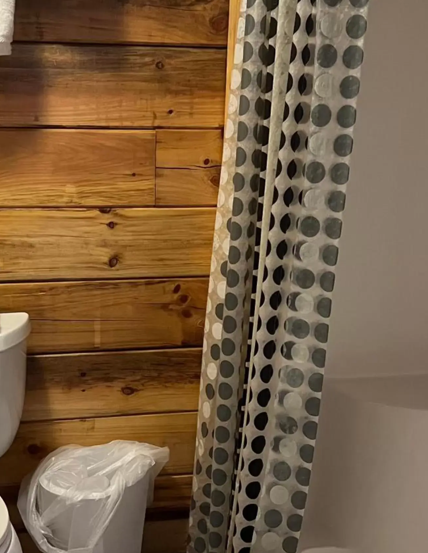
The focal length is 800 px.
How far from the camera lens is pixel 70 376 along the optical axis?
217 cm

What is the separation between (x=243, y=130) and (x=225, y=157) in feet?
0.40

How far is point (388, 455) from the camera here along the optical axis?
208 centimetres

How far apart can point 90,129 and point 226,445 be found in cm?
88

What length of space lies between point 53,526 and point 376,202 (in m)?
1.24

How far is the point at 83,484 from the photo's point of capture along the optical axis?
201cm

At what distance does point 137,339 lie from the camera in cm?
220

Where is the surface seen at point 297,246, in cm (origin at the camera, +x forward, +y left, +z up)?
(171, -18, 6)

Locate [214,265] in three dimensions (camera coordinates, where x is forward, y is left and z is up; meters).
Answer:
(2.07, 0.00, 0.03)

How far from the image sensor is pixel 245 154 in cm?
189

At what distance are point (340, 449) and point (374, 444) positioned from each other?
93mm

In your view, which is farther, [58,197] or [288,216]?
[58,197]

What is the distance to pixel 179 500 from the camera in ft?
7.71

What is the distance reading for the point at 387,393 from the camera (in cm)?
220

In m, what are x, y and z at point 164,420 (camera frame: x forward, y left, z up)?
(2.28, 0.14, -0.41)

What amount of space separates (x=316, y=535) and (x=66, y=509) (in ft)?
2.16

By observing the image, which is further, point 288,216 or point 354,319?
point 354,319

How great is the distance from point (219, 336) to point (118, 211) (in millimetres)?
426

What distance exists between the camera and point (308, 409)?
1777 millimetres

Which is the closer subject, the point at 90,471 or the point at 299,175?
the point at 299,175

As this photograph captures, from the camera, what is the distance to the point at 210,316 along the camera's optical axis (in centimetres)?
210
